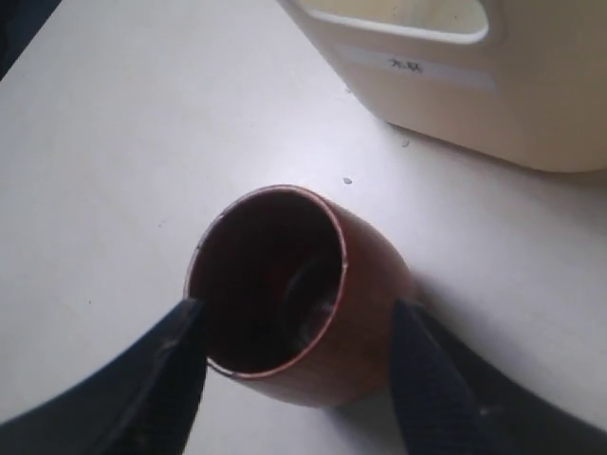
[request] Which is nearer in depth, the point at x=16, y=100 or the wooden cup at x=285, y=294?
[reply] The wooden cup at x=285, y=294 is closer.
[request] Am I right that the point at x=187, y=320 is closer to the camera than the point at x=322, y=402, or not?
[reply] yes
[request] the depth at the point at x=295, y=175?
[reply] The depth is 10.4 in.
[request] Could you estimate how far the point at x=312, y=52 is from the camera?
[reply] Estimated at 11.7 in.
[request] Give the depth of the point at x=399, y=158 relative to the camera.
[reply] Around 9.2 in.
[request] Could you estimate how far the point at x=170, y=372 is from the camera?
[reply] Close to 3.5 in.
